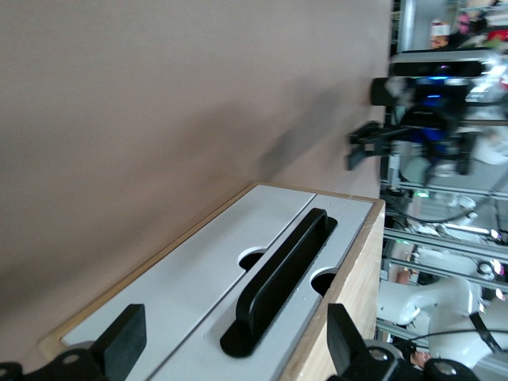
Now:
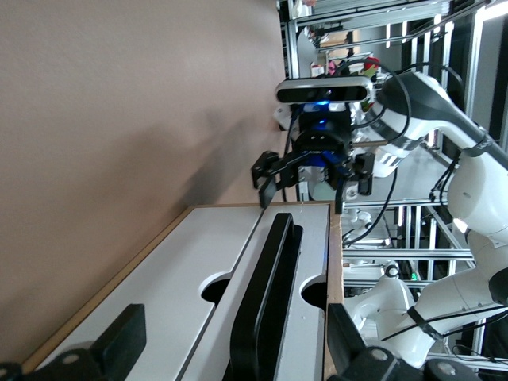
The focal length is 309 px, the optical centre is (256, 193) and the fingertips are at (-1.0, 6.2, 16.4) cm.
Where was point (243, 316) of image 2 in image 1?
[251, 286]
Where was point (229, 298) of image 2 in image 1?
[257, 269]
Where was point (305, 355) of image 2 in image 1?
[293, 324]
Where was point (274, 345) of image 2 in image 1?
[272, 312]
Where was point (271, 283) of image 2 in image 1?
[281, 267]
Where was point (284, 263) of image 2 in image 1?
[307, 250]
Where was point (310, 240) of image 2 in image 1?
[340, 234]
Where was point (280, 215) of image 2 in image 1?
[314, 210]
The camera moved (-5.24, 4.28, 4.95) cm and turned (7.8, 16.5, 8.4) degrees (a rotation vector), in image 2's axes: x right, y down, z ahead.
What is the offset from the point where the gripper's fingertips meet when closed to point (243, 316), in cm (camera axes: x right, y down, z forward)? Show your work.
Same point in image 1: (251, 286)
Lens distortion: small
Without the rotation = (251, 286) rotated by (-7.8, -16.5, -8.4) degrees = (175, 346)
Shift in x = 175 - 243 = -68 px
Pixels from centre = 175 - 256 = -81 px
Depth = (focal length × move right - pixels from centre × move ahead) / shift = (309 × (-5.24) - (-81) × 4.95) / (-68) = (-1619.16 - (-400.95)) / (-68) = -1218.21 / (-68) = 17.9 cm
Right of the camera = (x - centre x) × depth / focal length = (243 - 256) × 17.9 / 309 = -0.8 cm
Down from the camera = (y - centre y) × depth / focal length = (316 - 193) × 17.9 / 309 = 7.1 cm
From the fingertips = (right, down, depth) - fingertips = (-0.8, 7.1, 17.9) - (-1.0, 6.2, 16.4) = (0.2, 0.9, 1.5) cm
If I closed now, would that point be between the fingertips? maybe
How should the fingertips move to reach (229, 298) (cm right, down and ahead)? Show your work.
Same point in image 1: (257, 269)
Lens distortion: small
Without the rotation = (257, 269) rotated by (-7.8, -16.5, -8.4) degrees = (179, 325)
Shift in x = 179 - 229 = -50 px
Pixels from centre = 179 - 256 = -77 px
Depth = (focal length × move right - pixels from centre × move ahead) / shift = (309 × (-5.24) - (-77) × 4.95) / (-50) = (-1619.16 - (-381.15)) / (-50) = -1238.01 / (-50) = 24.8 cm
Right of the camera = (x - centre x) × depth / focal length = (229 - 256) × 24.8 / 309 = -2.2 cm
Down from the camera = (y - centre y) × depth / focal length = (298 - 193) × 24.8 / 309 = 8.4 cm
From the fingertips = (right, down, depth) - fingertips = (-2.2, 8.4, 24.8) - (-1.0, 6.2, 16.4) = (-1.2, 2.2, 8.4) cm
If I closed now, would that point be between the fingertips? no
